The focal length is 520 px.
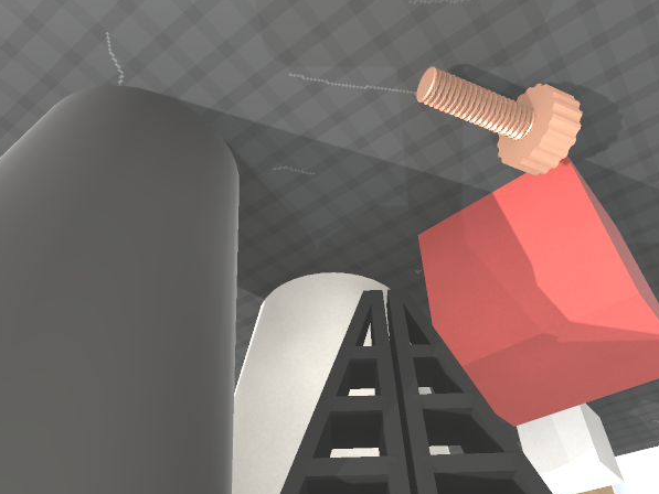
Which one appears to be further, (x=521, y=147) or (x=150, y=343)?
(x=521, y=147)

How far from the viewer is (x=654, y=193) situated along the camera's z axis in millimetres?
144

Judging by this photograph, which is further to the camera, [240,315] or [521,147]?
[240,315]

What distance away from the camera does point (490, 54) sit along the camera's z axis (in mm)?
116

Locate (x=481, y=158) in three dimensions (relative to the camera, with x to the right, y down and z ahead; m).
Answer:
(0.040, -0.023, 0.136)

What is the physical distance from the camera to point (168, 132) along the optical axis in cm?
11.4

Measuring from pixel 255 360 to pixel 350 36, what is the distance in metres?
0.092

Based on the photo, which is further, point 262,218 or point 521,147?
point 262,218

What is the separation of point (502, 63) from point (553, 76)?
13 mm

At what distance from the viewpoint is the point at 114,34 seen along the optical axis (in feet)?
0.372

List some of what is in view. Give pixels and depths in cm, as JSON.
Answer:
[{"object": "block", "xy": [544, 298], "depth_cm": 11.5}, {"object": "cup", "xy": [110, 309], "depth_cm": 7.6}, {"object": "bolt", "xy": [523, 125], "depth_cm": 11.4}]

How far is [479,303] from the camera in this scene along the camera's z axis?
12.7 cm

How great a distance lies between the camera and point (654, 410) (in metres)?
0.236

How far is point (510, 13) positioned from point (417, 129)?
0.033 m

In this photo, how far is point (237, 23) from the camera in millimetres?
112

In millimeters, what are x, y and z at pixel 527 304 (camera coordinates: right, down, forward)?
(45, 13, 118)

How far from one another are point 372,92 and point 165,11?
0.048m

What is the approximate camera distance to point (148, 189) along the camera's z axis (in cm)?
9.8
